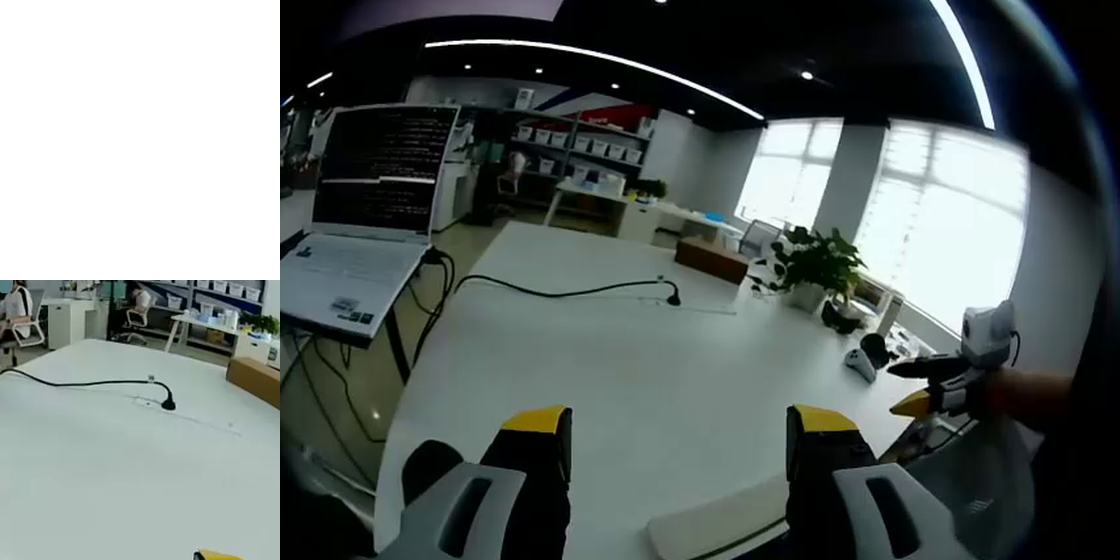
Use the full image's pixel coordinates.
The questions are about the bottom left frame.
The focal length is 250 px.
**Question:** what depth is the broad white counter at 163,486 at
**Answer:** 41.2 centimeters.

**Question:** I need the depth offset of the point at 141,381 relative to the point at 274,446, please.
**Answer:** 20.9 centimeters.

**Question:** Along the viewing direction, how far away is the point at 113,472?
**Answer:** 42.1 centimeters.

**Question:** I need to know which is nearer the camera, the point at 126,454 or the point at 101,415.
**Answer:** The point at 126,454.

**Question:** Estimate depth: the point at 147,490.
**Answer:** 39.6 centimeters.

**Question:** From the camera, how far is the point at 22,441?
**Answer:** 45.4 centimeters.

